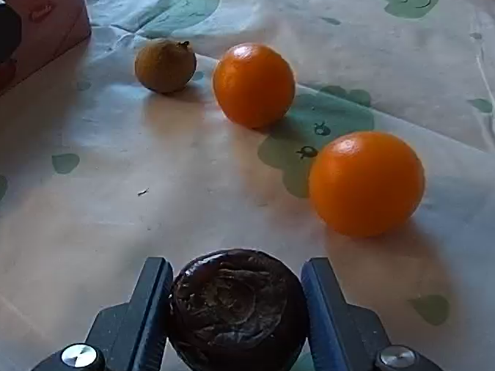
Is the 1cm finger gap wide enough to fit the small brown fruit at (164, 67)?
no
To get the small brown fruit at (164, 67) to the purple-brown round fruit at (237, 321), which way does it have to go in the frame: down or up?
down
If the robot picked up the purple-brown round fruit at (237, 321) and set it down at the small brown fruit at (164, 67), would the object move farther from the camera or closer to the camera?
farther
